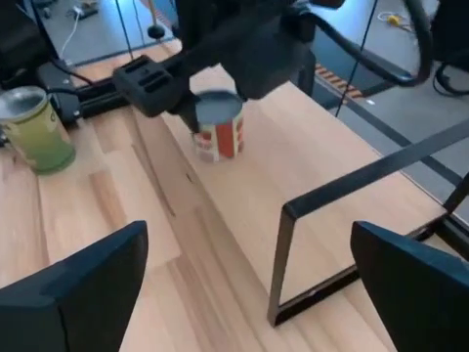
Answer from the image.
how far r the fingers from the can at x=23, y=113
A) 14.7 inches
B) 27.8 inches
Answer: A) 14.7 inches
